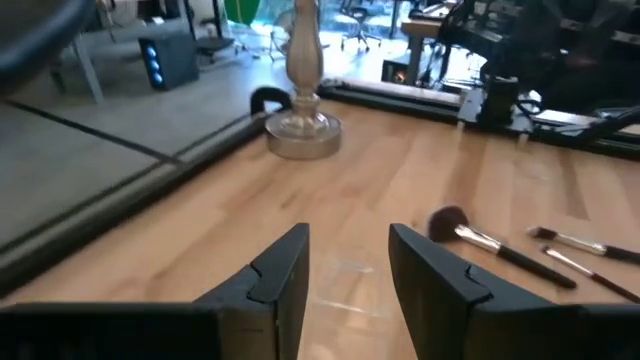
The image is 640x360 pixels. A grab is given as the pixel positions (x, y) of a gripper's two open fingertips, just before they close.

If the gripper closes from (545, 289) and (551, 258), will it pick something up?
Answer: No

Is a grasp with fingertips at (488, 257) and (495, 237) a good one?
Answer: Yes

